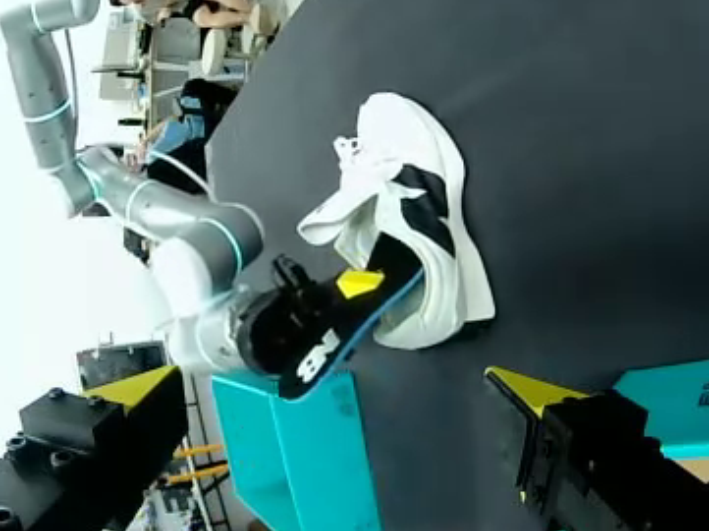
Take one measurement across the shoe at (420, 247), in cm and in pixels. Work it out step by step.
Actual span ≈ 24.1 cm
Edges: (342, 140), (474, 321)
Apparent span = √((474 - 342)² + (321 - 140)²) = 224 px
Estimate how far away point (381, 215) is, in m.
0.391
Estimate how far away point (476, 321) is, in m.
0.413
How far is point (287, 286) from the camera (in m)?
0.438
